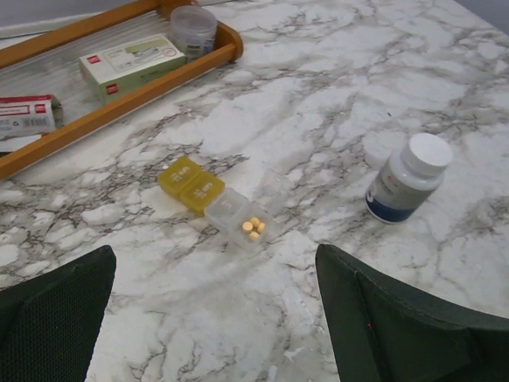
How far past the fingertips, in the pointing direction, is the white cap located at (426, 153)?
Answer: 139 millimetres
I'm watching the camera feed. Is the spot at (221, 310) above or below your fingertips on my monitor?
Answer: Below
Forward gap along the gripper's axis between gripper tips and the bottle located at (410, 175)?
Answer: 133 millimetres
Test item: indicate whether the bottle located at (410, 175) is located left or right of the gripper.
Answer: Right
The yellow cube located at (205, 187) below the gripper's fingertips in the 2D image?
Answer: No
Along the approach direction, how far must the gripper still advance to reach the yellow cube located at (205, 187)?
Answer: 147 millimetres
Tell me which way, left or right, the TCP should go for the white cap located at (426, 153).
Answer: Right
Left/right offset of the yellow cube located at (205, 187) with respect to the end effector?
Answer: Left by 18 millimetres
